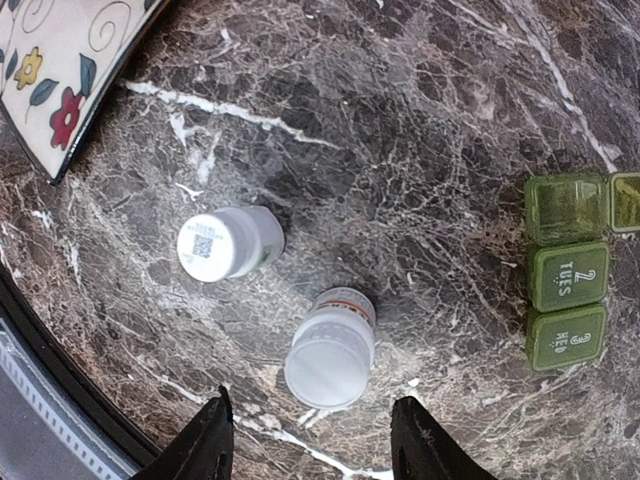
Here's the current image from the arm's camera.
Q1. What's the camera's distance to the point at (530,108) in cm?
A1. 13.2

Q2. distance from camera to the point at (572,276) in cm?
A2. 11.6

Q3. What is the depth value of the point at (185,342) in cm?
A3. 18.8

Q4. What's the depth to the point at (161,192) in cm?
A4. 17.6

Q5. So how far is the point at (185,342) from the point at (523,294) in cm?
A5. 18.7

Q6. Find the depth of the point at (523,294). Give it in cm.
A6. 14.6

